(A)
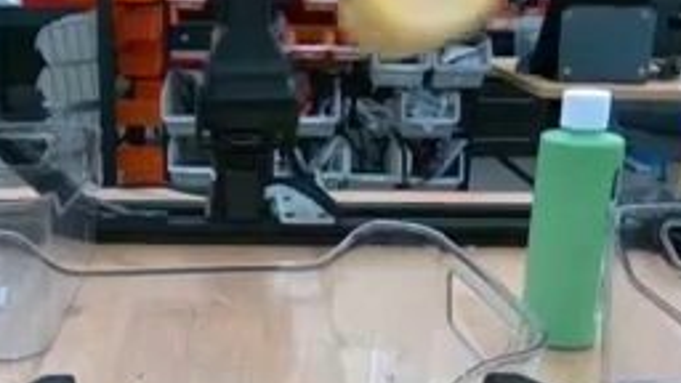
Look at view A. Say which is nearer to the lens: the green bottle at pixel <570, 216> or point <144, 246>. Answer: the green bottle at pixel <570, 216>
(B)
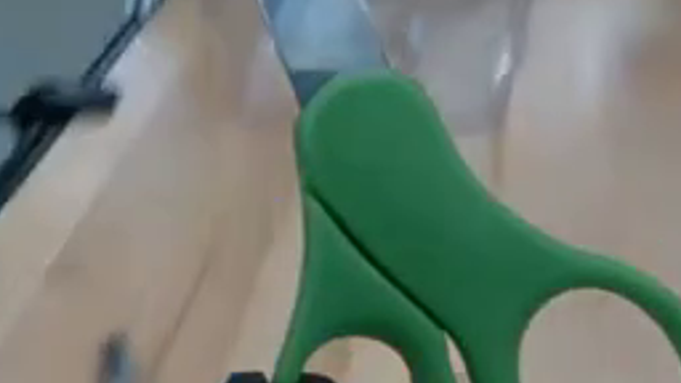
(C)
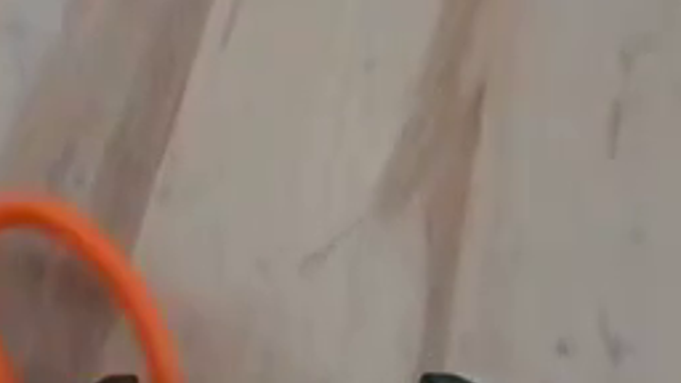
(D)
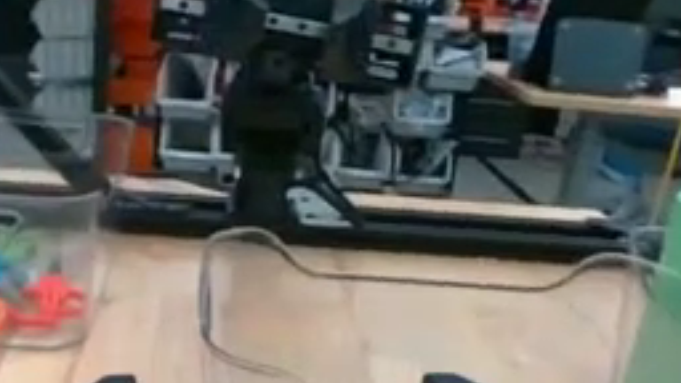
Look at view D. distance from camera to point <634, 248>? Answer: 559 mm
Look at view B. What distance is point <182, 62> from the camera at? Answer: 528 mm
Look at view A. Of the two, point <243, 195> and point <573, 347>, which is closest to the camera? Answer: point <573, 347>
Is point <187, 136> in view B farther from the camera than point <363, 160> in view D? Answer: no
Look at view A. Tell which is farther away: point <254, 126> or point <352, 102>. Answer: point <352, 102>
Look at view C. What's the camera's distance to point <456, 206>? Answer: 138 mm
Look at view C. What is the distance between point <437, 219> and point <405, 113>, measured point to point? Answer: 19 mm
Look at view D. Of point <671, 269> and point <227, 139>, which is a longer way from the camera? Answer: point <227, 139>
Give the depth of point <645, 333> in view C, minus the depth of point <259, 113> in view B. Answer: -334 mm
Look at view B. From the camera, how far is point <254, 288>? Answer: 356 mm
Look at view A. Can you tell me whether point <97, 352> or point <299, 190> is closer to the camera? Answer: point <97, 352>
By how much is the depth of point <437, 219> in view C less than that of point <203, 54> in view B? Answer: 400 mm
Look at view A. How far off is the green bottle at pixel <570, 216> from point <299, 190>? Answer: 305 mm
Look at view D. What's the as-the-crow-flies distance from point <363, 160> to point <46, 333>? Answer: 2002 mm
